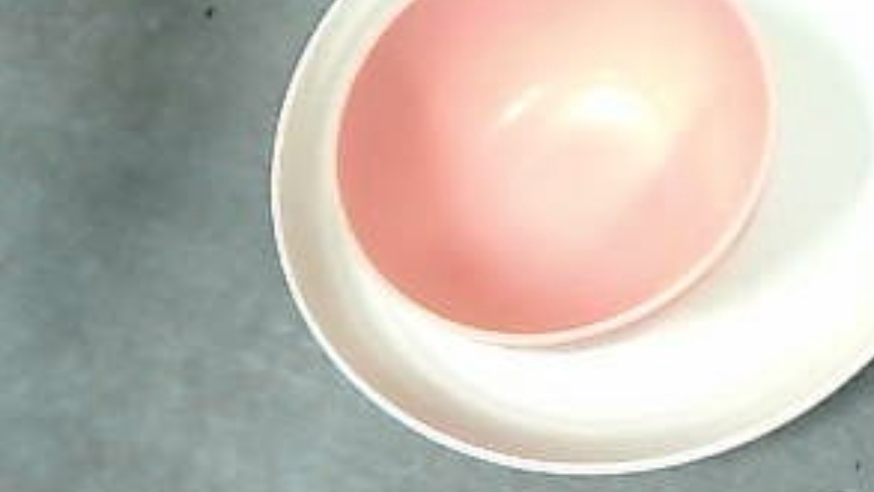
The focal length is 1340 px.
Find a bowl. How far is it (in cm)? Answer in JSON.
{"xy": [556, 123], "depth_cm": 41.5}
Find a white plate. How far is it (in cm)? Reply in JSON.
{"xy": [842, 248], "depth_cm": 37.2}
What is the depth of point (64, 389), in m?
0.421
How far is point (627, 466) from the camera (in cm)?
34.4
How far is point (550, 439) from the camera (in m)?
0.363
